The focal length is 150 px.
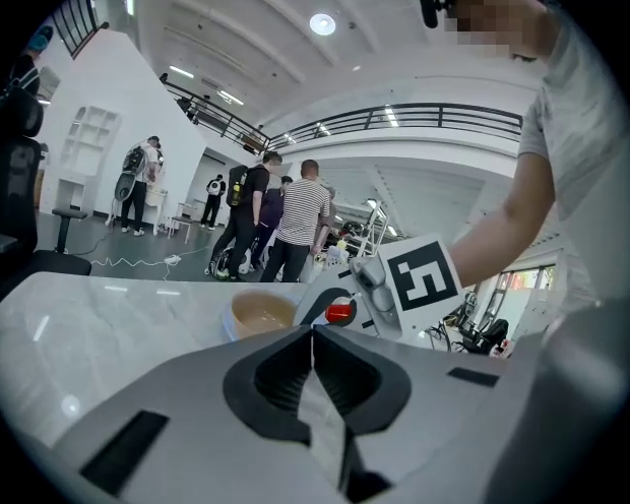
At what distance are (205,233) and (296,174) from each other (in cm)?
281.0

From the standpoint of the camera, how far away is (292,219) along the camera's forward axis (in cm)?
145.3

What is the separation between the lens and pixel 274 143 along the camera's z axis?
4667mm

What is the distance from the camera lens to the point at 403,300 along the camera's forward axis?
0.124 metres

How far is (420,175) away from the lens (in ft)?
7.290

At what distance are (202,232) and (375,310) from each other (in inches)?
179.68

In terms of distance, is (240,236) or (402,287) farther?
(240,236)

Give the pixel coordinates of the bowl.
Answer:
(260, 314)

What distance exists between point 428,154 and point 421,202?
6.216ft

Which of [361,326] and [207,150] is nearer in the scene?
[361,326]

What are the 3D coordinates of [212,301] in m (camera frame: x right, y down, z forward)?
(-0.242, 0.119, 0.315)

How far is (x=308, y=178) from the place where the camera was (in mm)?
1474

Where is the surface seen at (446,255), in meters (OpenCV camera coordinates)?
(0.116, 0.004, 0.111)

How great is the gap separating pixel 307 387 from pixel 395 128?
2694 mm

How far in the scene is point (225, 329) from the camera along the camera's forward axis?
25.4 cm

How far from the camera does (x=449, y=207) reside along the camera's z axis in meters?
2.598

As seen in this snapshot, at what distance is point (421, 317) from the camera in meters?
0.112

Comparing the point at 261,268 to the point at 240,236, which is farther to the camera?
the point at 261,268
